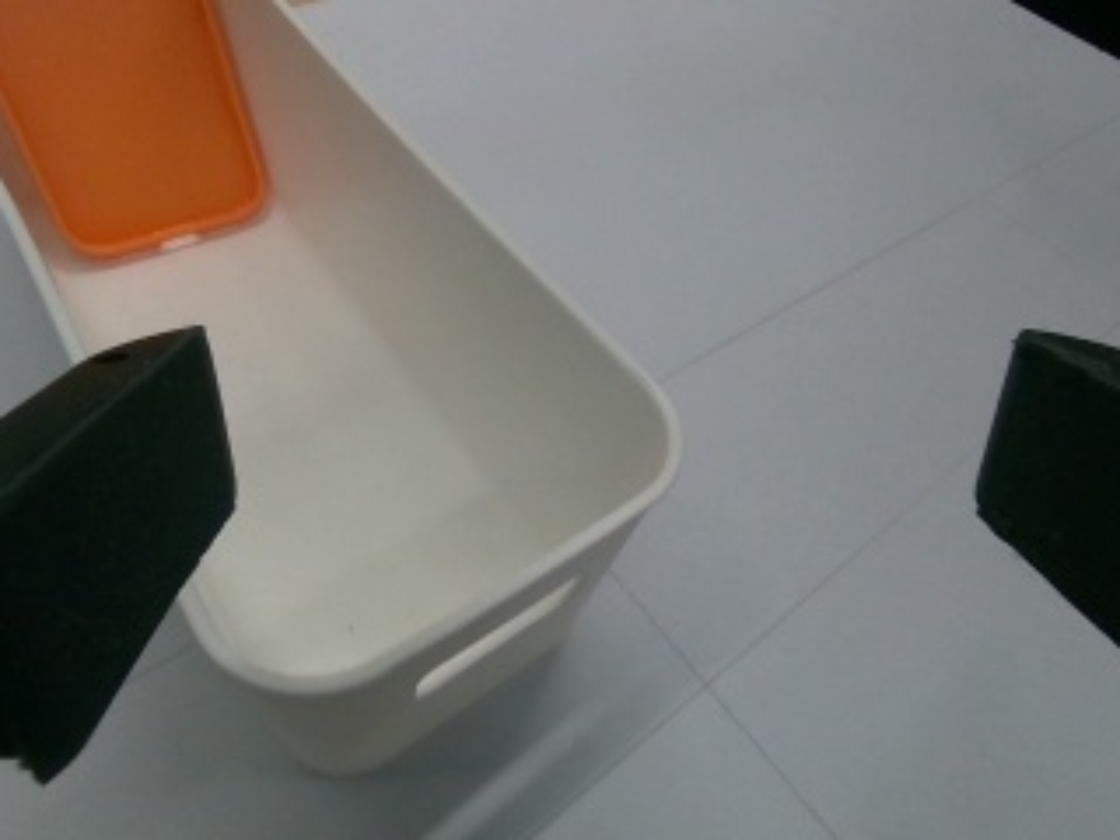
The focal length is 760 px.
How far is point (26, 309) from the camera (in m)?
0.262
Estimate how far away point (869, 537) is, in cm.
26.1
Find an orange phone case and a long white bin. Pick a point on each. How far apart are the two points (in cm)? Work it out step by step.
Orange phone case: at (110, 75), depth: about 26.0 cm
Long white bin: at (456, 442), depth: about 25.0 cm
Difference across the image: about 17.5 cm
Depth difference = 26.0 - 25.0 = 1.0 cm
Total distance = sqrt(difference across the image^2 + depth difference^2) = sqrt(17.5^2 + 1.0^2) = 17.5 cm
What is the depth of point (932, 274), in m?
0.353
